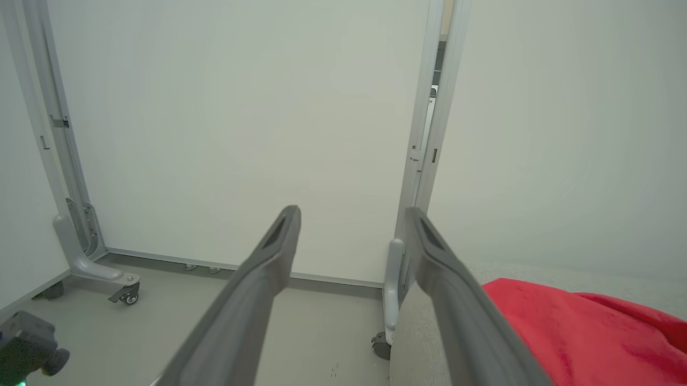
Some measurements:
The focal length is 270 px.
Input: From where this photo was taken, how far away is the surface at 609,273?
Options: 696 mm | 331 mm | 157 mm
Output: 696 mm
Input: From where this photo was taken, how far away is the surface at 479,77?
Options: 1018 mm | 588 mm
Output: 588 mm
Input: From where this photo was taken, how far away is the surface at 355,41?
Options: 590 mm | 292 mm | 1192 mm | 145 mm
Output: 590 mm
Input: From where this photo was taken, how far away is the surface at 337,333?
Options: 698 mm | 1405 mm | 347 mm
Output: 698 mm
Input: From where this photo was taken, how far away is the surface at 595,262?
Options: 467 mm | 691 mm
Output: 691 mm
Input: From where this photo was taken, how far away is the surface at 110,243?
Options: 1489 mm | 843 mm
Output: 843 mm
